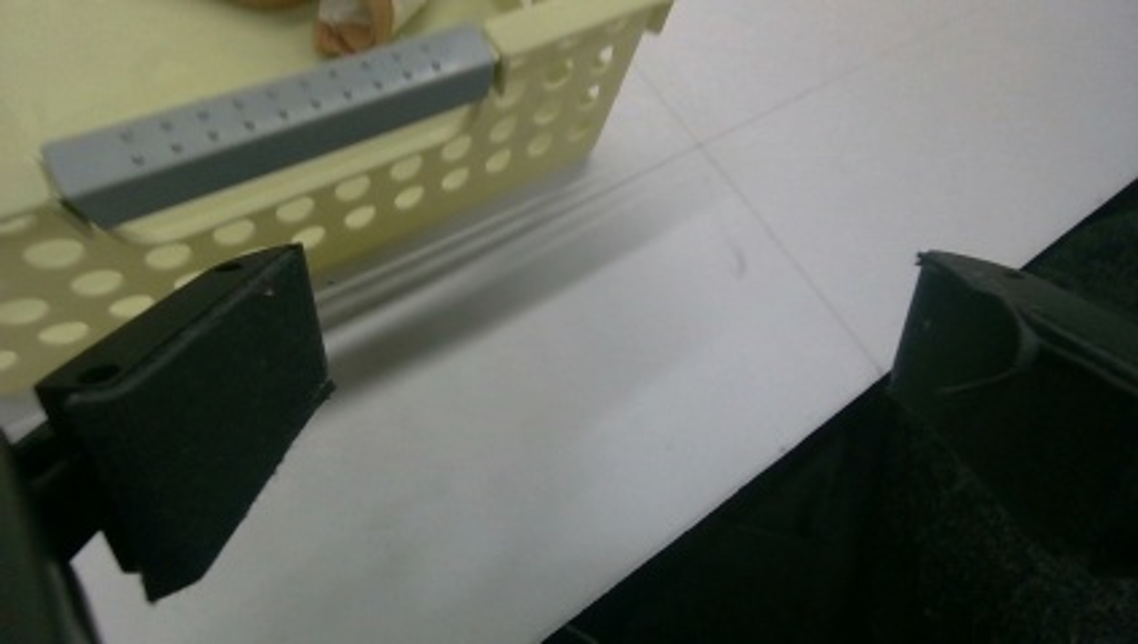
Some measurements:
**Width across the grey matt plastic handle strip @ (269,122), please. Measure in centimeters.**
1.4 cm.

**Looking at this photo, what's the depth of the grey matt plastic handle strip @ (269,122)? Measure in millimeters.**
100 mm.

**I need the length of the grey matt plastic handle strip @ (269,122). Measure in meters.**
0.077 m.

